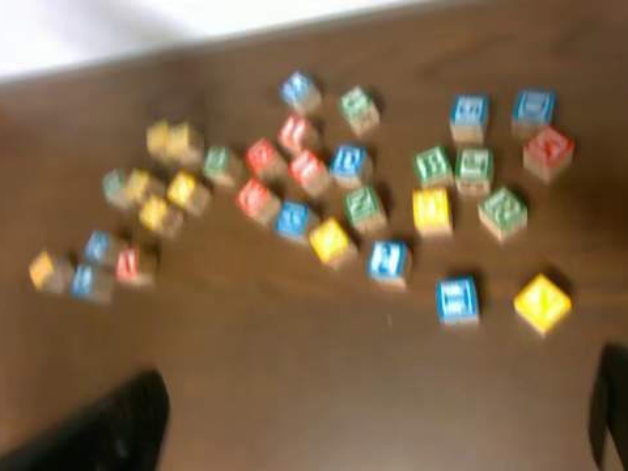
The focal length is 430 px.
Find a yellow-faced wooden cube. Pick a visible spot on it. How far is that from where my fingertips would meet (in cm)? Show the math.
Where the fingertips would meet: pixel (366, 389), depth ≈ 9.5 cm
Yellow-faced wooden cube: pixel (431, 204), depth ≈ 37.4 cm
Forward = object depth - fingertip depth = 37.4 - 9.5 = 27.9 cm
Right of the fingertips ≈ 5.6 cm
Down from the fingertips ≈ -6.0 cm
Straight-line distance = √(forward² + right² + down²) = √(27.9² + 5.6² + (-6.0)²) = 29.1 cm
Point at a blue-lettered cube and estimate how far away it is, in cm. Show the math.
Location: (469, 117)
Opposite edges: (450, 119), (487, 119)
Apparent span = 487 - 450 = 37 px
Actual span ≈ 3.3 cm
Distance = focal length · actual span / apparent span = 430 · 3.3 / 37 = 38.4 cm
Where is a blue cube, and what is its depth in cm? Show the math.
Location: (454, 289)
Opposite edges: (455, 279), (459, 322)
Apparent span = √((459 - 455)² + (322 - 279)²) = 43 px
Actual span ≈ 3.4 cm
Distance = focal length · actual span / apparent span = 430 · 3.4 / 43 = 34.0 cm
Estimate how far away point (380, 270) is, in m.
0.369
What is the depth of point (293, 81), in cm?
47.4
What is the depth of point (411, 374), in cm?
36.2
